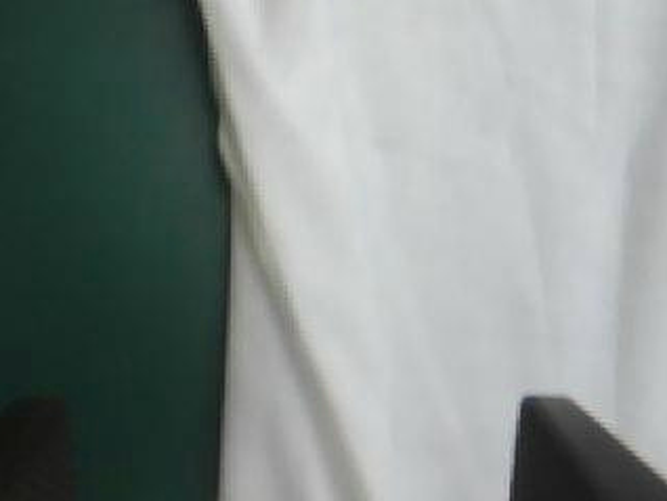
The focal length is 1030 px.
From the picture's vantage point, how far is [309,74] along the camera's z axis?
20.2 cm

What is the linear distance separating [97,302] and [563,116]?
0.349ft

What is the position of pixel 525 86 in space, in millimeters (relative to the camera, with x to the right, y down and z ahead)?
(41, -35, 222)

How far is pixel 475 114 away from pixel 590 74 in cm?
3.1

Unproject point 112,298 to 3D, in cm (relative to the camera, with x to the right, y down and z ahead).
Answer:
(-4.5, 1.0, 21.1)

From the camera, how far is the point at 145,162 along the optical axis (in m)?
0.21

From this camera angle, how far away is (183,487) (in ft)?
0.70

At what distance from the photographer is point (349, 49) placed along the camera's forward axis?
0.21m

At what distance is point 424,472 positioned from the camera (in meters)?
0.21

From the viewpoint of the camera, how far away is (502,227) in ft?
0.70

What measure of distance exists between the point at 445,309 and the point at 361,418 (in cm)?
2.7

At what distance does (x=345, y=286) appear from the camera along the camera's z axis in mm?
199

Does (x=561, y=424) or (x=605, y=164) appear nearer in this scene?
(x=561, y=424)

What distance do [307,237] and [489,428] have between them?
0.06m

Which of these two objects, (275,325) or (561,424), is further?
(275,325)

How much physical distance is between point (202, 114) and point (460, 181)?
0.181 ft

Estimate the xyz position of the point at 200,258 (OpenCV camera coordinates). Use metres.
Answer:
(-0.028, 0.002, 0.214)

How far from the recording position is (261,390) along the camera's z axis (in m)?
0.21

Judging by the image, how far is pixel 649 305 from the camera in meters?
0.23

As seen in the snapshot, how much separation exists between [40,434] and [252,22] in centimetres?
11.4
